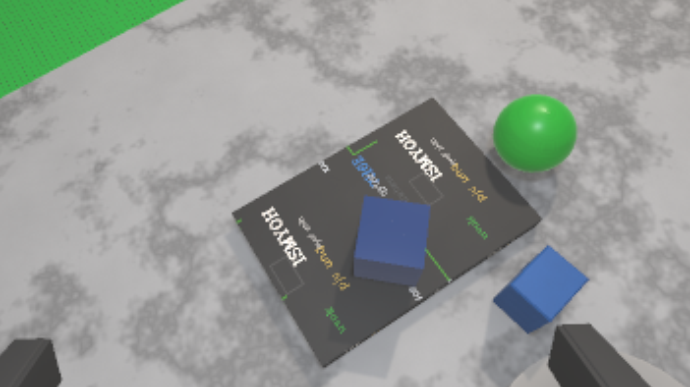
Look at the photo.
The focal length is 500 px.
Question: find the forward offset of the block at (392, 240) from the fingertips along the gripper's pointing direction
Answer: The block at (392, 240): 22.8 centimeters.

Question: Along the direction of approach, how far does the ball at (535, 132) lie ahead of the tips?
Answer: Roughly 29.0 centimeters.

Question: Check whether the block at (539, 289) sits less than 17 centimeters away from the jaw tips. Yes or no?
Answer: No

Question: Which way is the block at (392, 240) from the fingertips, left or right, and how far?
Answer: Should be 6.3 centimeters to the right.

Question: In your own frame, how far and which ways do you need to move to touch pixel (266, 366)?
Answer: 3.2 centimeters to the left, 20.5 centimeters down and 21.9 centimeters forward, relative to the hand.

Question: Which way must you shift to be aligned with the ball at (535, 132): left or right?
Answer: For the ball at (535, 132), it's right.

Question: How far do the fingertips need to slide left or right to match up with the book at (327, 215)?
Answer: Maybe 1.9 centimeters to the right.

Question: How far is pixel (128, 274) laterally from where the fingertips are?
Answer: 15.2 centimeters to the left, roughly.

